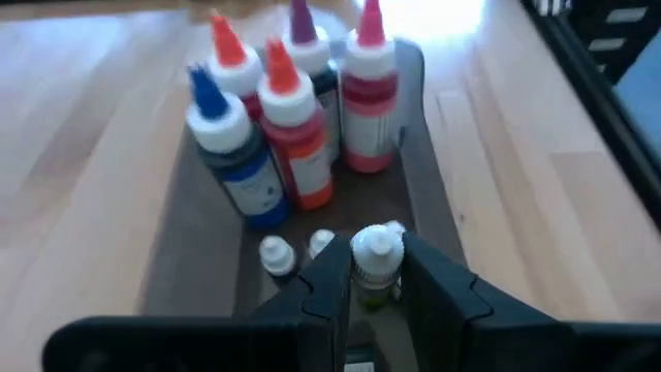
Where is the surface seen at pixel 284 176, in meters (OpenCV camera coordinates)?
(-0.030, -0.008, 0.206)

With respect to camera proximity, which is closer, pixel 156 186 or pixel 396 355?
pixel 396 355

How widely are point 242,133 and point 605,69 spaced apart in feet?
1.978

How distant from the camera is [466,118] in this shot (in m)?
0.285

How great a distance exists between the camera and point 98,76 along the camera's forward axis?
1.145 ft

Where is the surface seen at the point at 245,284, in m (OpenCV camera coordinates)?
(-0.056, 0.061, 0.213)

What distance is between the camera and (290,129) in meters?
0.173

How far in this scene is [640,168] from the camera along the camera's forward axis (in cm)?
23.5

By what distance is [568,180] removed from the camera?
24.2 cm

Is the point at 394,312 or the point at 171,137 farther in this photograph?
the point at 171,137

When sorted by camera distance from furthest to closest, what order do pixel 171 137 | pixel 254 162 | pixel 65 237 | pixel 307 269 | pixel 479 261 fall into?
pixel 171 137, pixel 65 237, pixel 479 261, pixel 254 162, pixel 307 269

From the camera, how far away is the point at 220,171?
0.172 m

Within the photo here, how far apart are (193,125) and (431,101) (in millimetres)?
217

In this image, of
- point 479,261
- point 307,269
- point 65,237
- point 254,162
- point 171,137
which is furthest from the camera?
point 171,137

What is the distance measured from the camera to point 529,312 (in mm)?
58

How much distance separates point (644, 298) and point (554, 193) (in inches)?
3.08

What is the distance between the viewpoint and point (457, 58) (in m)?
0.331

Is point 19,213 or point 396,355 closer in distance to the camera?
point 396,355

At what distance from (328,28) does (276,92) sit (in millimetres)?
250

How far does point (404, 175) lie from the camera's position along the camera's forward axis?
0.256m

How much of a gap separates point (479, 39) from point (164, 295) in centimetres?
36.5

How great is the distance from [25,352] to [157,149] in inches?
6.39

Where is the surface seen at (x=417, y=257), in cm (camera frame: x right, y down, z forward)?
(2.1, 1.7, 8.3)
